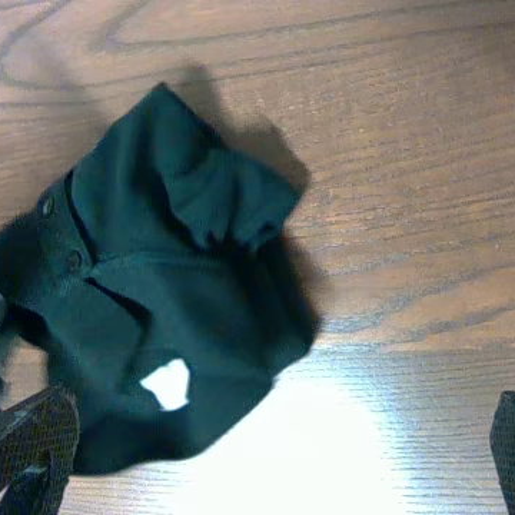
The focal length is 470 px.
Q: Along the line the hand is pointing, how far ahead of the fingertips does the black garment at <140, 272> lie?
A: 190 mm in the pointing direction.
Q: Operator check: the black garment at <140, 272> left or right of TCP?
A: Confirmed: left.
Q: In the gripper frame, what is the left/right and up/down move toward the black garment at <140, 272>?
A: You'd move 92 mm left and 61 mm down.
